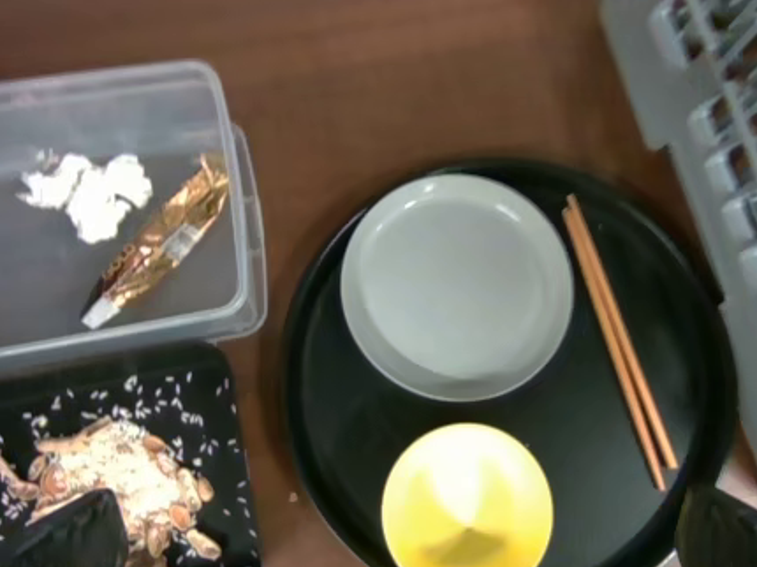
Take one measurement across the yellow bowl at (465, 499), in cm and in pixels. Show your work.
True size ≈ 11.8 cm
Edge pixels: (382, 513), (551, 513)
Size in pixels = 551 − 382 = 169 px
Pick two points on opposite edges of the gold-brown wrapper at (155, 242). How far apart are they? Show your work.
True size ≈ 3.7 cm
Edge pixels: (141, 230), (178, 262)
Size in pixels = √((178 − 141)² + (262 − 230)²) = 49 px
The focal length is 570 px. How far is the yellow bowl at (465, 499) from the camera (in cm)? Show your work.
Depth = focal length × true size / size in pixels = 570 × 11.8 / 169 = 39.8 cm
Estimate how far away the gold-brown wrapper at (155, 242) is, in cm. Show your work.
Depth = focal length × true size / size in pixels = 570 × 3.7 / 49 = 43.0 cm
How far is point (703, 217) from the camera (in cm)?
46.9
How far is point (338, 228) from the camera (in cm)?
46.2
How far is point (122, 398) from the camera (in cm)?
44.3
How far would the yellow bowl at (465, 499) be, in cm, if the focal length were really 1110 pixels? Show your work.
Depth = focal length × true size / size in pixels = 1110 × 11.8 / 169 = 77.5 cm
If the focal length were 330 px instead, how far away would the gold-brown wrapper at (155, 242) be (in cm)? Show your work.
Depth = focal length × true size / size in pixels = 330 × 3.7 / 49 = 24.9 cm
